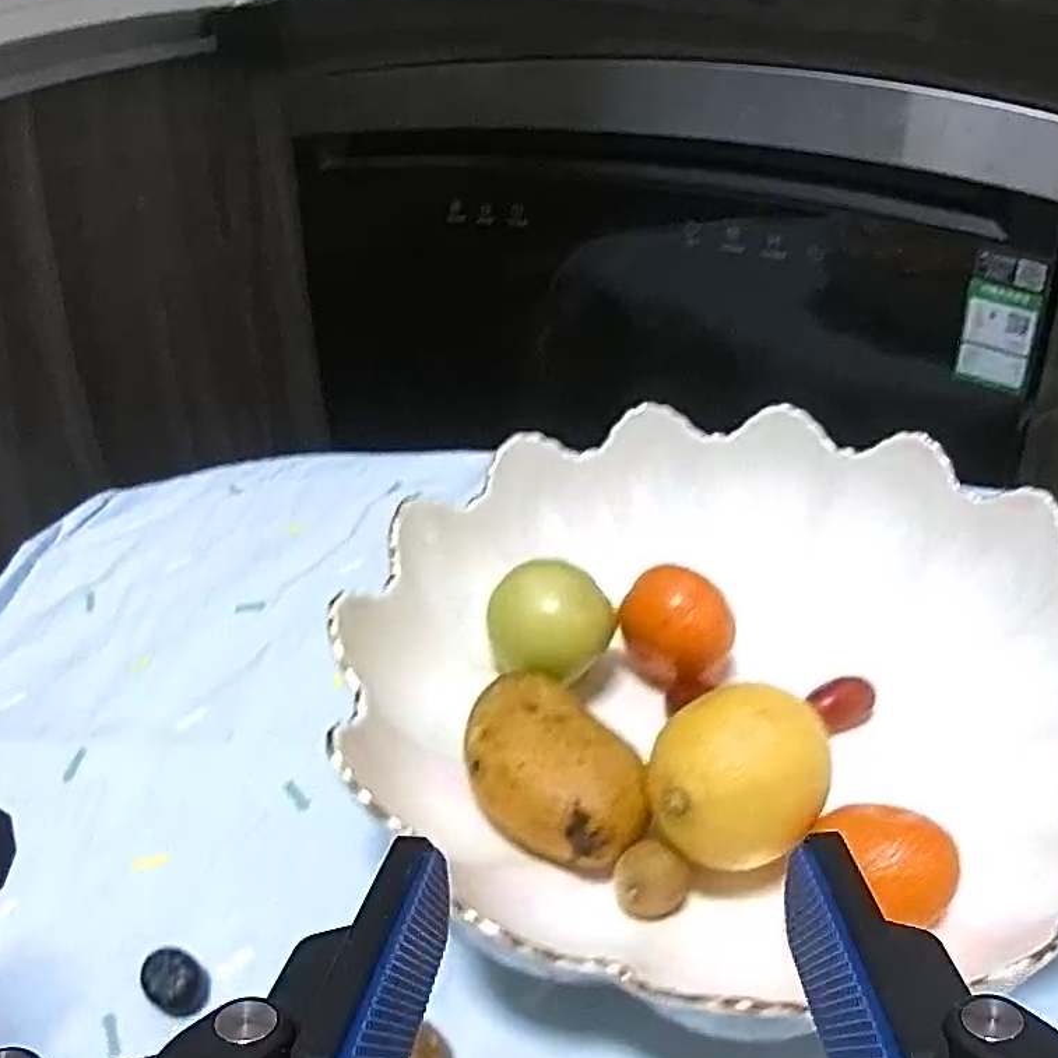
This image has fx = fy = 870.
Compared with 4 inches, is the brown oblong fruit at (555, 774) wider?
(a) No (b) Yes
(a) No
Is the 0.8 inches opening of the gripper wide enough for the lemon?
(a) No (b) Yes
(a) No
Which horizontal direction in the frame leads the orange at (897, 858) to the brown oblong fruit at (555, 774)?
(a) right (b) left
(b) left
